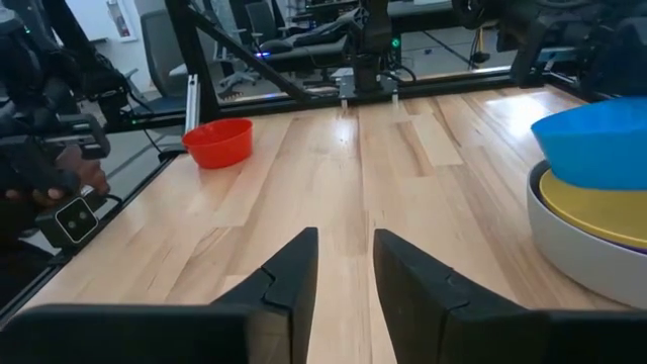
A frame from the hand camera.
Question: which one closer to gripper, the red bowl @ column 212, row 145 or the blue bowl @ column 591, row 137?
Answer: The blue bowl

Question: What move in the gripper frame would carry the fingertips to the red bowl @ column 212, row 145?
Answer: Left: 7.0 inches; down: 2.6 inches; forward: 15.6 inches

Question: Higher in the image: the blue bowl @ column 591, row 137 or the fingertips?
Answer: The blue bowl @ column 591, row 137

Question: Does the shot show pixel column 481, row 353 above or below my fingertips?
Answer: Below

